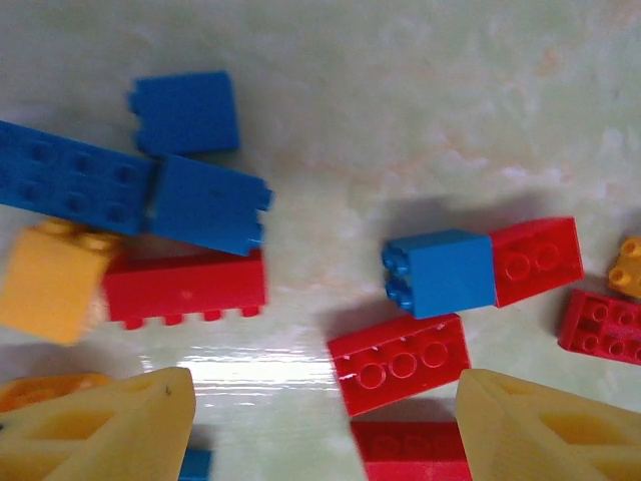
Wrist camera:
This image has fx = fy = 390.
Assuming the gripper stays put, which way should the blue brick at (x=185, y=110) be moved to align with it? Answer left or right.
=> right
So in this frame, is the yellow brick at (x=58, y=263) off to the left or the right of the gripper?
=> left
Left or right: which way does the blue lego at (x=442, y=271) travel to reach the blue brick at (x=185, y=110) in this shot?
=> left
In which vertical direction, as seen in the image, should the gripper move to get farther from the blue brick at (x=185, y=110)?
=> down
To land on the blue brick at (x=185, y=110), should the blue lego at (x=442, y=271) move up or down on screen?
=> up
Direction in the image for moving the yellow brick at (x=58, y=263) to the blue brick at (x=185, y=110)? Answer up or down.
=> up
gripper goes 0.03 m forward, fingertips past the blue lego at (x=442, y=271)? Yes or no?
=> no
